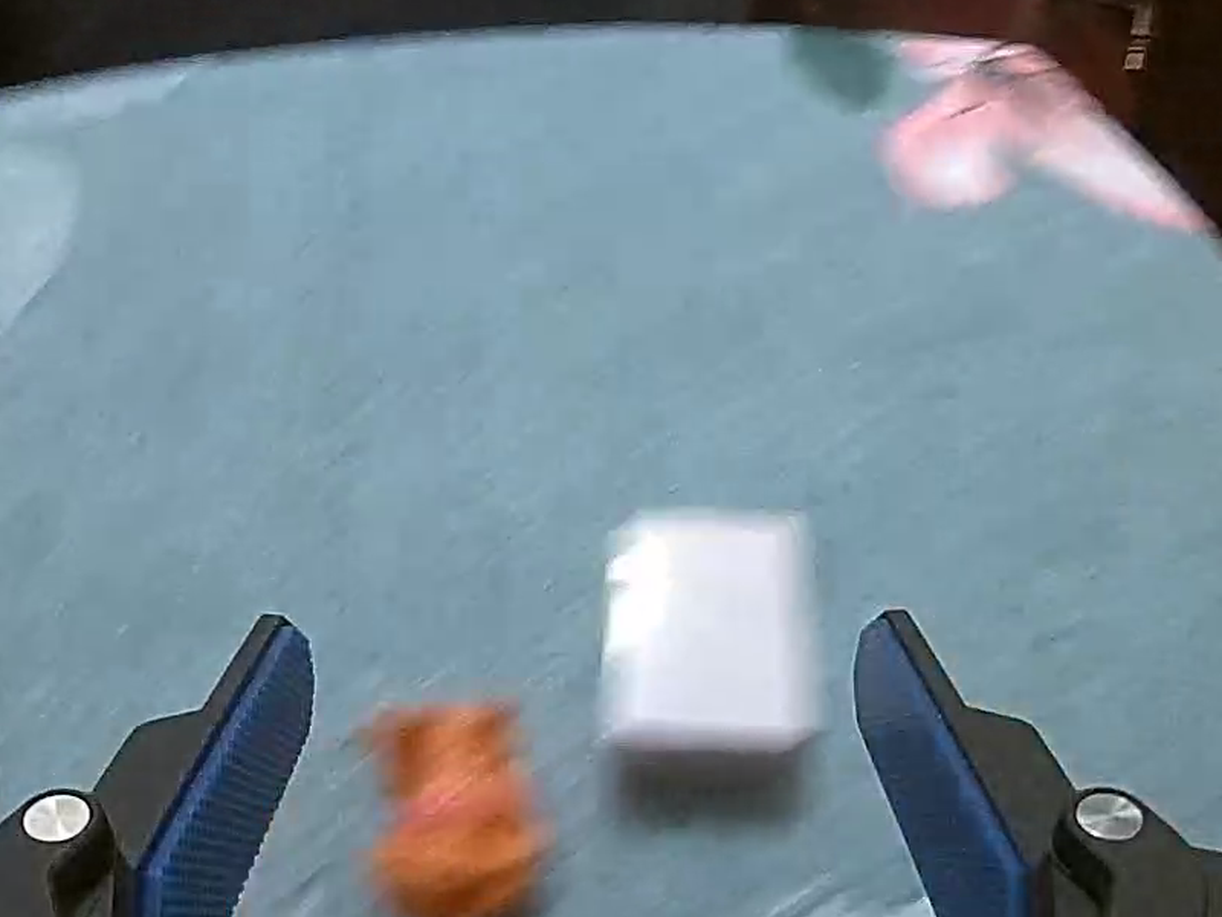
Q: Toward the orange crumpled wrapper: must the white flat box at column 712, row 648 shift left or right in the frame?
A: Left
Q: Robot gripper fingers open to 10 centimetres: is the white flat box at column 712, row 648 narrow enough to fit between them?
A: Yes
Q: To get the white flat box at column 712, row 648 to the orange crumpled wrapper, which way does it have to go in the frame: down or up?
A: Down
